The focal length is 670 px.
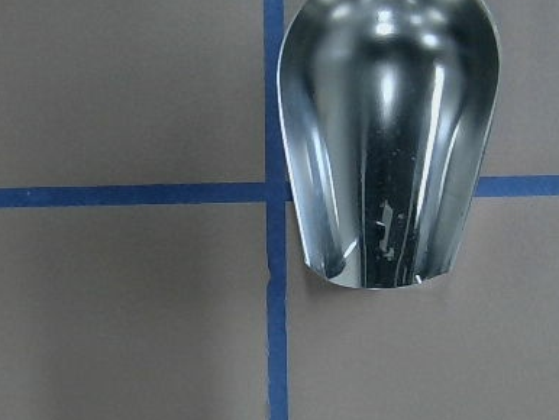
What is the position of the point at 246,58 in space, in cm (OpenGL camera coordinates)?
(-1.6, 7.6, -34.4)

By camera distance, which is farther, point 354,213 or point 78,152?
point 78,152

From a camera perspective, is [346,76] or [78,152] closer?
[346,76]

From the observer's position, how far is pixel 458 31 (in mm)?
299

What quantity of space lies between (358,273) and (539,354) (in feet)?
0.331

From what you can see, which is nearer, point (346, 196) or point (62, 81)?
point (346, 196)

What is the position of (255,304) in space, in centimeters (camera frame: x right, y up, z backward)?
(-1.2, -4.8, -33.7)

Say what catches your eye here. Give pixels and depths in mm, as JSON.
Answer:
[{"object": "metal scoop", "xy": [388, 120], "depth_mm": 309}]

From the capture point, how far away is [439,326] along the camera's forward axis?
333 mm

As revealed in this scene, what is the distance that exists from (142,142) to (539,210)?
20.1 cm

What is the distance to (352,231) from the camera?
319mm

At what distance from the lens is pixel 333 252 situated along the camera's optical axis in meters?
0.320

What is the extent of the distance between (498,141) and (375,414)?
15.0 centimetres

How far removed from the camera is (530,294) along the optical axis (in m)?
0.332

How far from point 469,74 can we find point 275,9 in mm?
103

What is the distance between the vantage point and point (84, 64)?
34.6cm

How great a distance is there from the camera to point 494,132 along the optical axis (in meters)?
0.337

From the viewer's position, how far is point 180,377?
1.105 ft
